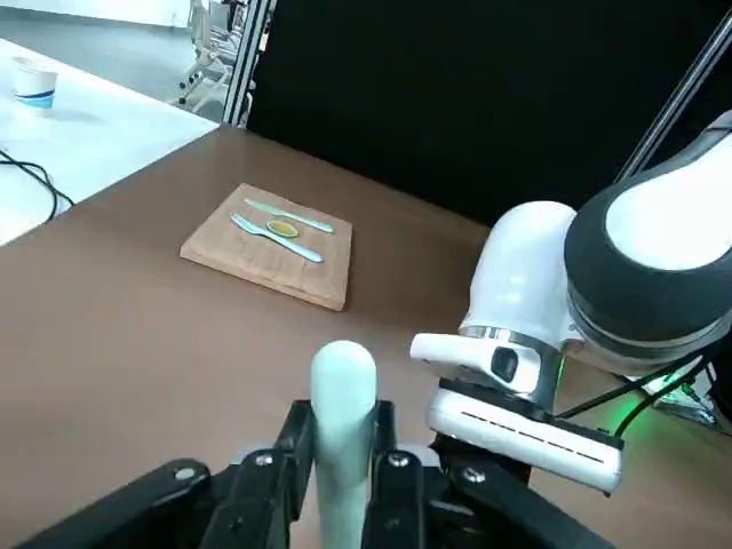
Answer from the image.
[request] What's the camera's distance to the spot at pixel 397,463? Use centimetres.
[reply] ~10.7cm
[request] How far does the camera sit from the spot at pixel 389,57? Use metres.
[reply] ~1.177m
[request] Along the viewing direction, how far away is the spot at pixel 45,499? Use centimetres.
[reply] ~30.4cm
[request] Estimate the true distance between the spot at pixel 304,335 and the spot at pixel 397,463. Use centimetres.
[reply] ~47.0cm
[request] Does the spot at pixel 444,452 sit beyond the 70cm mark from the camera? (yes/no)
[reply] No
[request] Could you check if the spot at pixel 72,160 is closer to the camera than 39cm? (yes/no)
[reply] No
